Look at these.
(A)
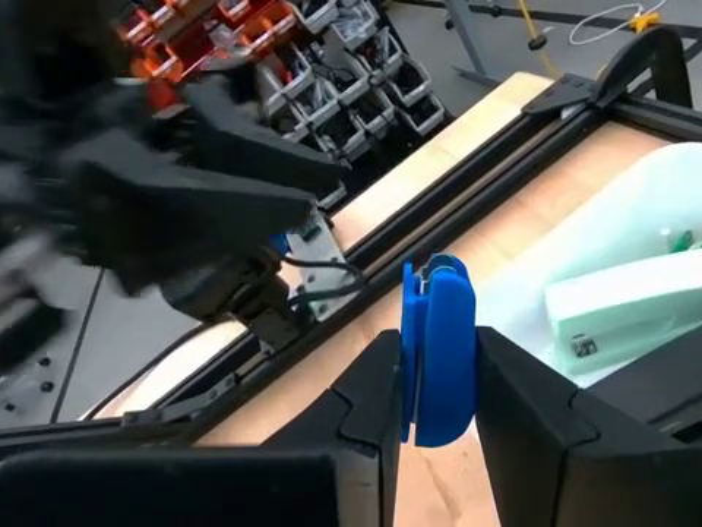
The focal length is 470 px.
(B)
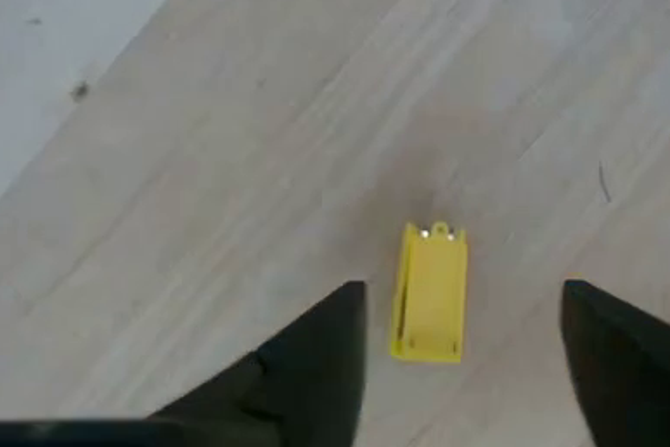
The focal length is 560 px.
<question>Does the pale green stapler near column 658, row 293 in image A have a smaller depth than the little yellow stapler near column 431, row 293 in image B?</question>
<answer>no</answer>
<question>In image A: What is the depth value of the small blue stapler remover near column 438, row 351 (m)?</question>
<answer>approximately 0.09 m</answer>
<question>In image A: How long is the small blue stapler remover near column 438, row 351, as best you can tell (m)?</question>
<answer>approximately 0.04 m</answer>
